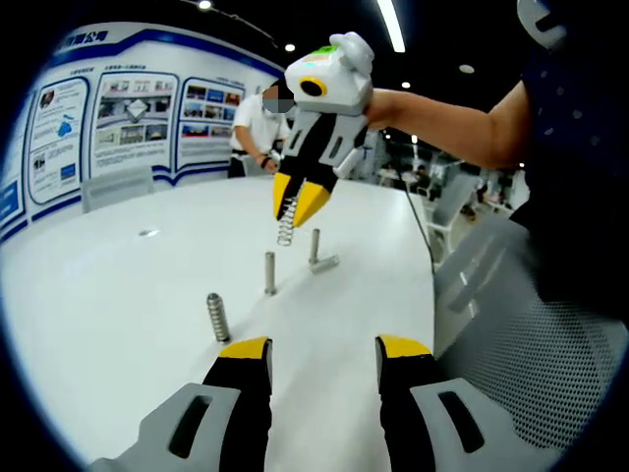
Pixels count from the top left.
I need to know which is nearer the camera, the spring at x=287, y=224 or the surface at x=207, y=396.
The surface at x=207, y=396
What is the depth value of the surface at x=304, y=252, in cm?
38.8 centimeters
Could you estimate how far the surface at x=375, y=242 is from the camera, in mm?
473 millimeters
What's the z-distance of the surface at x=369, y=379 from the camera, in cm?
16.0 centimeters
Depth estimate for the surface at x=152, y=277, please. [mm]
242 millimeters
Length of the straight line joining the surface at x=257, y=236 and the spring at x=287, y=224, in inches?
9.5 inches
